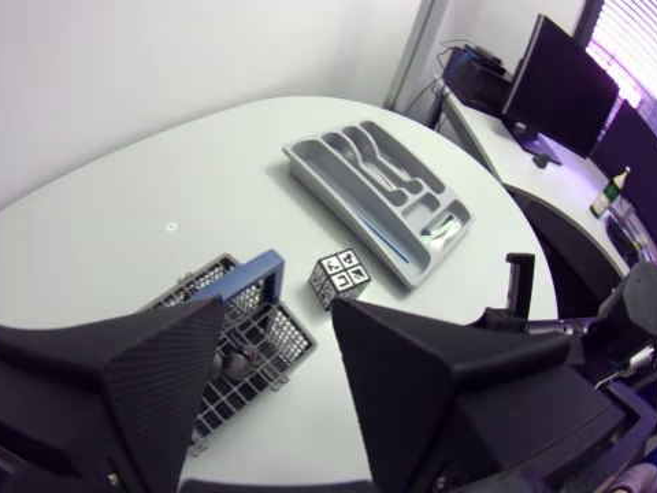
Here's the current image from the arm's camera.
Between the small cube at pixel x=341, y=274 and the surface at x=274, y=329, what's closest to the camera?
The surface at x=274, y=329 is closer.
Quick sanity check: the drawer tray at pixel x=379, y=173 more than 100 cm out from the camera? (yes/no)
no
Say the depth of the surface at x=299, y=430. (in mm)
That's 353 mm.
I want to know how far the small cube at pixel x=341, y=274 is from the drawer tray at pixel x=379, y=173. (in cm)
I get 33.6 cm.
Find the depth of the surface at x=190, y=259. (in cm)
It's 44.8 cm away.
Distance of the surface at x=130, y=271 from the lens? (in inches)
I'd estimate 15.9 in.
